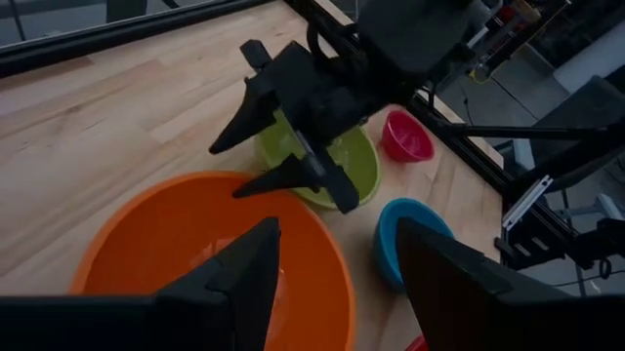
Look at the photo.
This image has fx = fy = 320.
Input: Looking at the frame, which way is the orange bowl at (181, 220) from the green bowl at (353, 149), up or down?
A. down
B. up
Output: A
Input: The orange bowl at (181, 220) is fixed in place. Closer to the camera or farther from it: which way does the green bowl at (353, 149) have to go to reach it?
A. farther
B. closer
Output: B
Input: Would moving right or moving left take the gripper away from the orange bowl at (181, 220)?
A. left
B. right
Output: B
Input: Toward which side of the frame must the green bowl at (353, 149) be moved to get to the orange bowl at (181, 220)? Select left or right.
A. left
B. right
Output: A
